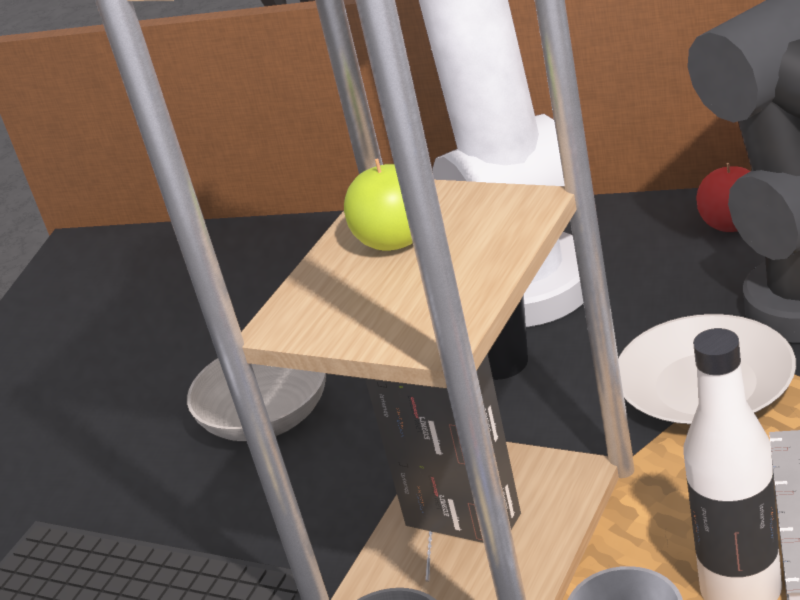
Input: What's the depth to the spot at pixel x=545, y=309? Give it in feet.
Output: 4.5 feet
Input: What's the depth to the spot at pixel x=531, y=25? Give it in feet.
Output: 4.8 feet
Input: What's the depth to the plate seen at x=673, y=369? Give it in feet.
Output: 4.2 feet
Input: What's the depth to the bottle seen at x=730, y=480? Give it in feet.
Output: 3.1 feet
